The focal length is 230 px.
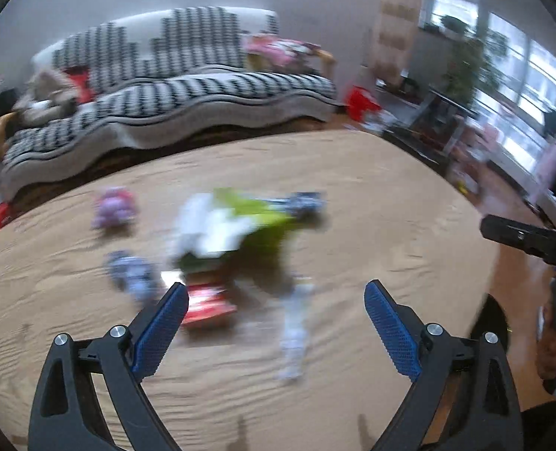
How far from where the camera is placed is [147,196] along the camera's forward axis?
0.33 metres

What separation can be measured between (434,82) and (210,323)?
2975mm

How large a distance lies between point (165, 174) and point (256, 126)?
0.65 metres

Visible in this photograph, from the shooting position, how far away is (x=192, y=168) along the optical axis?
0.39 m

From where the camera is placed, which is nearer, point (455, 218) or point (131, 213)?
point (131, 213)

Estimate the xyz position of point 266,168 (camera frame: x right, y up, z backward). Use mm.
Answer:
(-20, 104, -407)

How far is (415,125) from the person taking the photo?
1.29 meters

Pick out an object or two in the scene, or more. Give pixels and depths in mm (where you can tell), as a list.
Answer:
- green wrapper (258, 221): 207 mm
- pale strip (294, 336): 204 mm
- table (348, 400): 159 mm
- dark blue packet (305, 202): 301 mm
- bin (492, 325)

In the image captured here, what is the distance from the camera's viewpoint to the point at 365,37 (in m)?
1.62

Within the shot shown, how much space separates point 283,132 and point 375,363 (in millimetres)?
1006

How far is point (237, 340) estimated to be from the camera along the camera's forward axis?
196mm

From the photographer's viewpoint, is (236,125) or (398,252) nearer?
(398,252)

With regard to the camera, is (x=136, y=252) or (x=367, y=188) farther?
(x=367, y=188)

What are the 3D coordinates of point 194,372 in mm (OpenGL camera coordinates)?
(-75, -134, -167)

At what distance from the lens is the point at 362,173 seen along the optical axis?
0.43 meters

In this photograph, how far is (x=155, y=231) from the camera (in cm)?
27.7

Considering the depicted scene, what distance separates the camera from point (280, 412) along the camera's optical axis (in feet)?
0.49

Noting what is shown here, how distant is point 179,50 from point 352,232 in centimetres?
134.7
